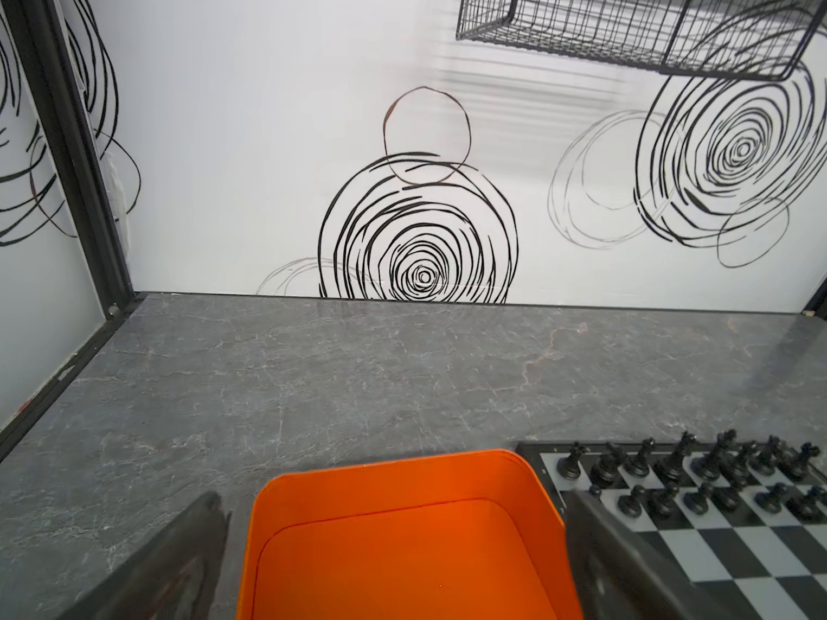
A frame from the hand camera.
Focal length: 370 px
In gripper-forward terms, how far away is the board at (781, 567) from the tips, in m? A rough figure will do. Still 0.09 m.
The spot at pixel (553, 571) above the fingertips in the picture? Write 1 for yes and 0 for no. 0.
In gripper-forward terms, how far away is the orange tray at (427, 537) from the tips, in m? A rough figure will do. Still 0.10 m.
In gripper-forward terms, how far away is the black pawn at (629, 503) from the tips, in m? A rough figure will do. Still 0.12 m.
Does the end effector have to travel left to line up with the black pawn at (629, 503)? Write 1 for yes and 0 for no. 0
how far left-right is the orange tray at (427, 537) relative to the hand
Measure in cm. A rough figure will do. It's 2 cm to the right.
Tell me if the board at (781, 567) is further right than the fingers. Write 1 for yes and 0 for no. 1
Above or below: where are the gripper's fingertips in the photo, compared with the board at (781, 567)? In the photo, the gripper's fingertips are above the board at (781, 567).
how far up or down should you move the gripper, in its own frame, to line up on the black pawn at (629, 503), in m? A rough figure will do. It's 0.16 m down.
